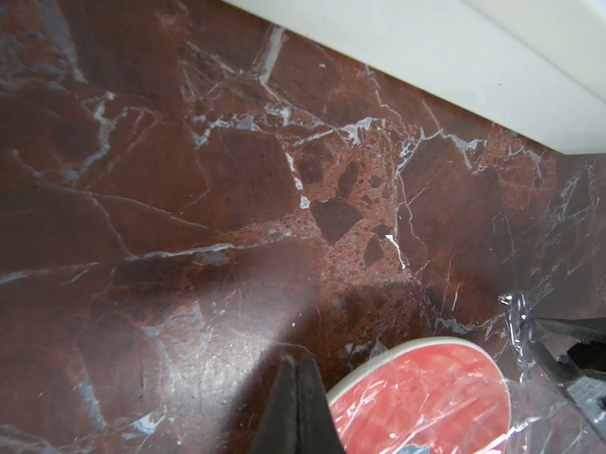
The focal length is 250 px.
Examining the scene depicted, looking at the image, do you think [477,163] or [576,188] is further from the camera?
[576,188]

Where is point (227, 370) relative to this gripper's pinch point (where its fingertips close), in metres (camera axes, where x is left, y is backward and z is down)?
(0.036, -0.031, 0.017)

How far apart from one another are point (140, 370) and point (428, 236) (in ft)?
0.570

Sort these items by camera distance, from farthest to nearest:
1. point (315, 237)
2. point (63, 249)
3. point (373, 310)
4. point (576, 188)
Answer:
1. point (576, 188)
2. point (373, 310)
3. point (315, 237)
4. point (63, 249)

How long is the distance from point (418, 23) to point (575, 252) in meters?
0.296

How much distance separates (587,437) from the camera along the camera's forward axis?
347mm

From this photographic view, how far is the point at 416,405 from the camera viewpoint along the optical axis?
16.8cm

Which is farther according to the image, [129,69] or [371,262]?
[371,262]

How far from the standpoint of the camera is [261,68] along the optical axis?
11.2 centimetres

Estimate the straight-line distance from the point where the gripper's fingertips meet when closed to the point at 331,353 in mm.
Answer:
62

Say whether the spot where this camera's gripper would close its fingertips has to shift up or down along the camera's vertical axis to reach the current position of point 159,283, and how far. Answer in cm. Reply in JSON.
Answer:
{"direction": "up", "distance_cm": 2.7}

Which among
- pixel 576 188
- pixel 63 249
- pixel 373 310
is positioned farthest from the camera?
pixel 576 188

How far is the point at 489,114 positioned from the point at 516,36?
8.2 cm

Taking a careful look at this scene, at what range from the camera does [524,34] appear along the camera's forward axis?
90 millimetres

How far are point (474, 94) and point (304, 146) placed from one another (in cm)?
9.9

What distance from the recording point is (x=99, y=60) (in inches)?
3.52

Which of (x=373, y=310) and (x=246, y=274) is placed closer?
(x=246, y=274)

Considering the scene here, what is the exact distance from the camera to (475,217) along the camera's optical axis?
0.613 ft

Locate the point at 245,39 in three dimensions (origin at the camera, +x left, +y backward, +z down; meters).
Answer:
(0.024, -0.108, -0.075)

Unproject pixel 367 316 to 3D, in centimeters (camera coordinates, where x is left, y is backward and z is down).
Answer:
(-4.0, -15.9, 5.2)

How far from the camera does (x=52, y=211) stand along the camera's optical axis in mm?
90

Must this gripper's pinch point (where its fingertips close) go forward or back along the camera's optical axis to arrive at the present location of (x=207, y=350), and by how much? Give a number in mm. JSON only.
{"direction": "forward", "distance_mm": 26}

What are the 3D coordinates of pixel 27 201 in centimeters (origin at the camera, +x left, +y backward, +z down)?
(9.7, -8.7, -0.9)

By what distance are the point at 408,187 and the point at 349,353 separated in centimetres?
10.2

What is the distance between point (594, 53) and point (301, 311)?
0.154 meters

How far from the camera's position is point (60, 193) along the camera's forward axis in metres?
0.091

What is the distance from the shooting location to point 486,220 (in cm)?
19.3
